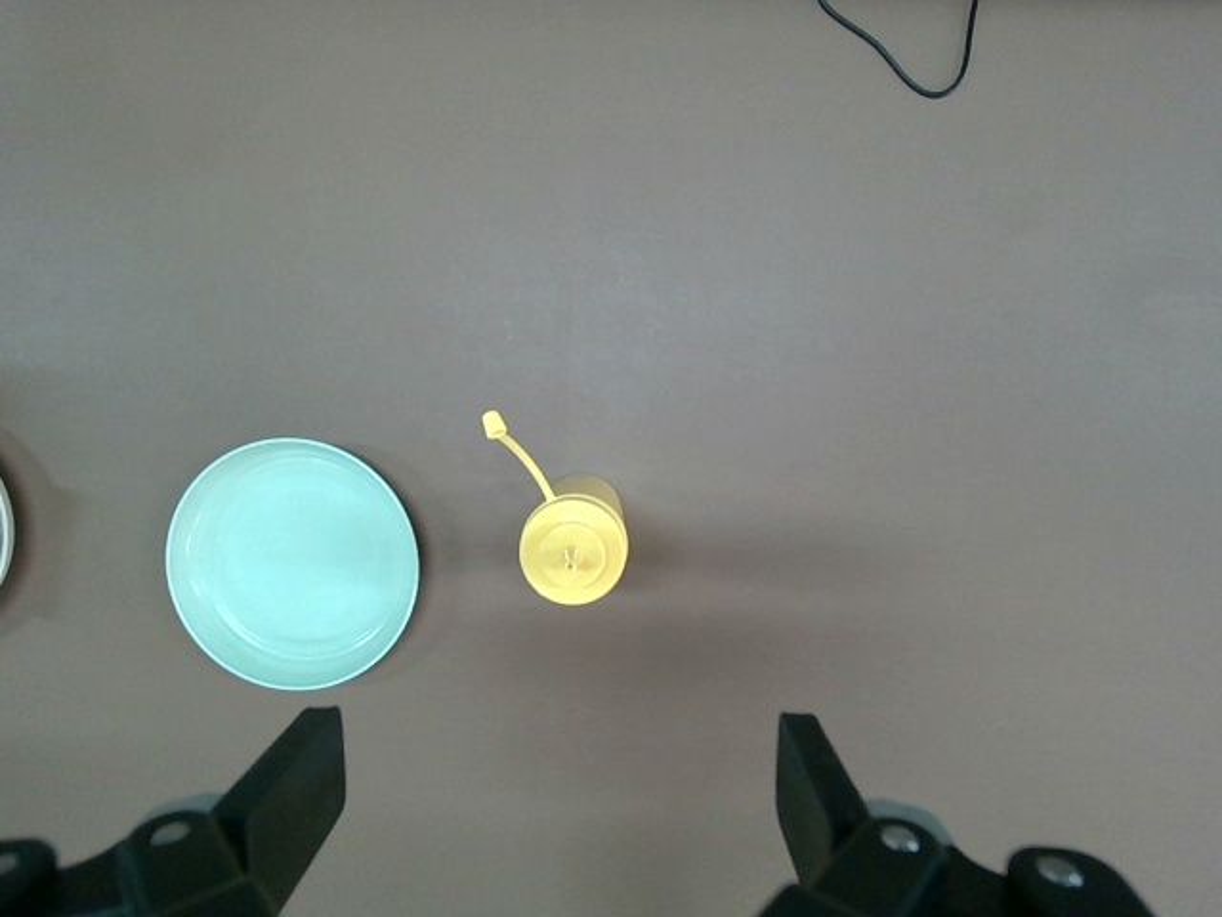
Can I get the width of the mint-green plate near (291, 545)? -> 19.6 centimeters
